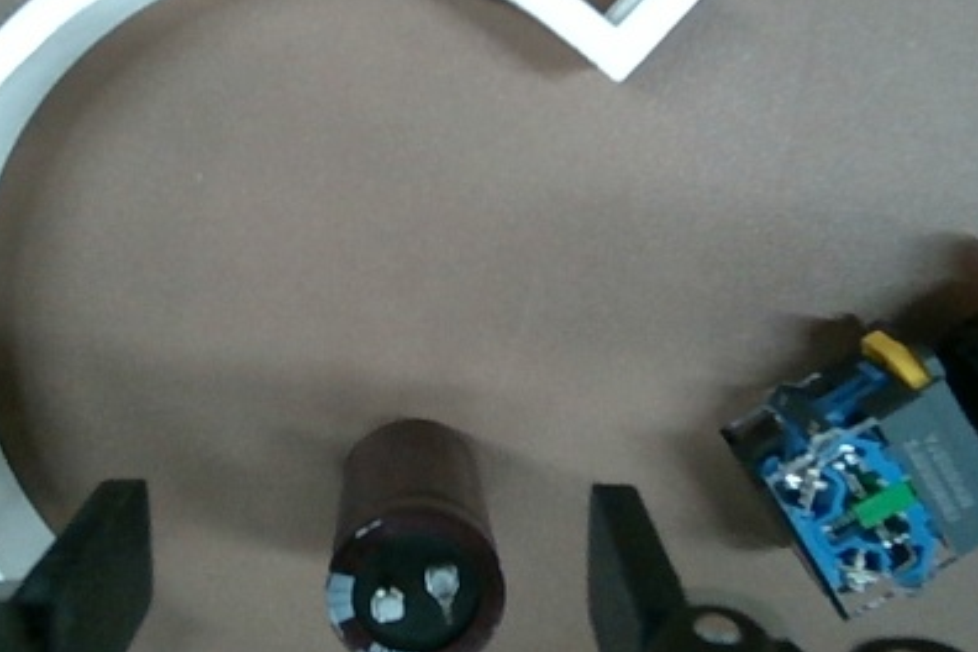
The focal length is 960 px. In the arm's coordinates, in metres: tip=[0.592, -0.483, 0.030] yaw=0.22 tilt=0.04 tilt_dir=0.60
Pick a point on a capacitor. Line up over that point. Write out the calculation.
Capacitor: pixel (413, 581)
Spot straight below the gripper: (367, 555)
Error right in the image ≈ 0.008 m
Error up in the image ≈ 0.002 m
Image right, in the arm's axes = (cos(yaw), sin(yaw)) = (cos(0.22), sin(0.22)) = (0.976, 0.218)
Image up, in the arm's axes = (-sin(yaw), cos(yaw)) = (-0.218, 0.976)
Move = error right * image right + error up * image up = 0.008 * (0.976, 0.218) + 0.002 * (-0.218, 0.976) = (0.007, 0.004) m
Goal = tip + move = (0.592, -0.483) + (0.007, 0.004) = (0.599, -0.479) m
Length of the move = sqrt(0.007^2 + 0.004^2) = 0.008 m
Lined up to begin with (within 0.02 m)? 0.008 < 0.02, so yes
